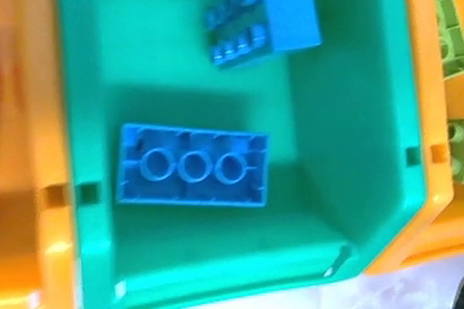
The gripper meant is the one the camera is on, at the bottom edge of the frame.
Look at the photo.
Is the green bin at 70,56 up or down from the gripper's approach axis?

Shift up.

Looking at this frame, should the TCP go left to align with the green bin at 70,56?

yes

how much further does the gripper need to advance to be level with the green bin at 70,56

7 centimeters along the approach axis.

